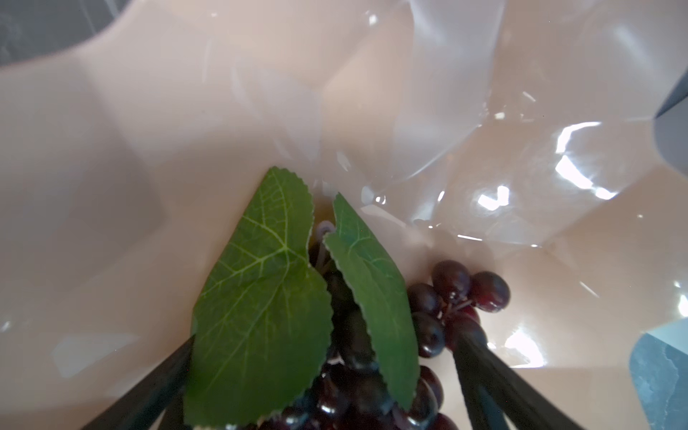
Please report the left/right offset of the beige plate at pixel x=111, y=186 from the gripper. left 58 millimeters
